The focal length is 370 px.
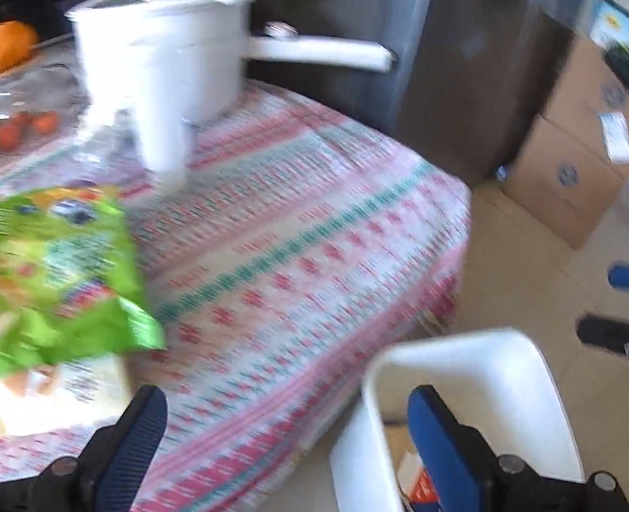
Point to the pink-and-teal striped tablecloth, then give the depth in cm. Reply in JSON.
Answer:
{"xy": [290, 254], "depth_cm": 29.6}

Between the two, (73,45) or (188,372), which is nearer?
(188,372)

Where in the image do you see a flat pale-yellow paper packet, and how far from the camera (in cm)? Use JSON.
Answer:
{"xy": [64, 397], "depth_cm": 15.5}

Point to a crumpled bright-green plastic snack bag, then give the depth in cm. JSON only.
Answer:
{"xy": [46, 284], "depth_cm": 16.0}

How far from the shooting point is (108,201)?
227 millimetres

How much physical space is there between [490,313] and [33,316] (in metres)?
0.745

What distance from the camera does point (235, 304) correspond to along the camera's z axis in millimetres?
257

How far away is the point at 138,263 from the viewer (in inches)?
10.56

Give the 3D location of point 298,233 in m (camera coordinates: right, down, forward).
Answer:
(-0.014, -0.020, 0.313)

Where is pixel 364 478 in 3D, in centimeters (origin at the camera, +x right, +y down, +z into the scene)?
(5.1, 20.7, 29.8)

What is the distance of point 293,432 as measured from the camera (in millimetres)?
215

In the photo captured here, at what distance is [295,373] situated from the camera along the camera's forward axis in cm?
22.8

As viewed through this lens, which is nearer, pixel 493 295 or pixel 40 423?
pixel 40 423

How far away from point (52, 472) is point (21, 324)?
0.409 ft

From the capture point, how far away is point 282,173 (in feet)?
1.206

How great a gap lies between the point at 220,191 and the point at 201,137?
107 mm

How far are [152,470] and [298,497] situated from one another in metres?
0.306

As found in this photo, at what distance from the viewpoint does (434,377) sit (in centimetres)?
34.6

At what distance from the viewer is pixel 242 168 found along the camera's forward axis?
366 millimetres

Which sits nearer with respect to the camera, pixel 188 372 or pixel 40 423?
pixel 40 423
